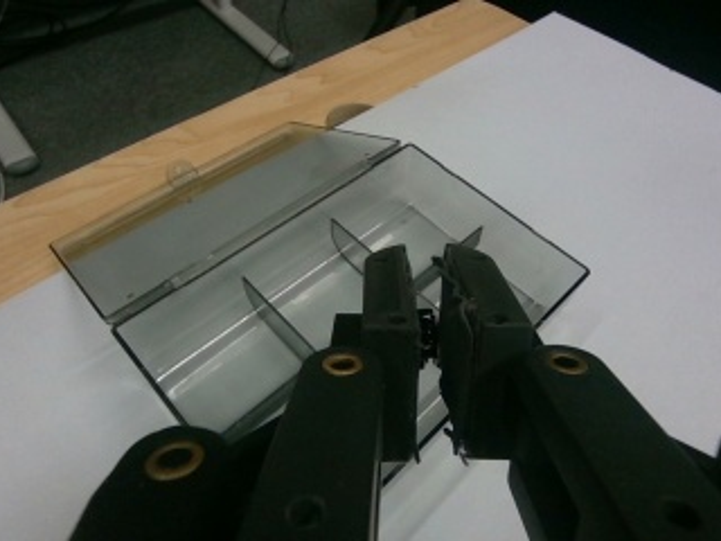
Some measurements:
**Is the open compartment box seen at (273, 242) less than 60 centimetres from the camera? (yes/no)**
yes

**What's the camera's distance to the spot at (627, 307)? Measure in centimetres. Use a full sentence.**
From where the picture was taken, the spot at (627, 307) is about 27 centimetres away.

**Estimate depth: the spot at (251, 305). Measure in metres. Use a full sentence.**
In this image, the depth of the spot at (251, 305) is roughly 0.26 metres.

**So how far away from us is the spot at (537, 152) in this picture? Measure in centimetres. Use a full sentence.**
Measured from the camera, the spot at (537, 152) is 35 centimetres away.

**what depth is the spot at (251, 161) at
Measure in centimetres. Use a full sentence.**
The estimated depth of the spot at (251, 161) from the camera is 33 centimetres.

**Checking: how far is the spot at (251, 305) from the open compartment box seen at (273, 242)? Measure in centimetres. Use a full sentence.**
The direct distance between the spot at (251, 305) and the open compartment box seen at (273, 242) works out to 4 centimetres.

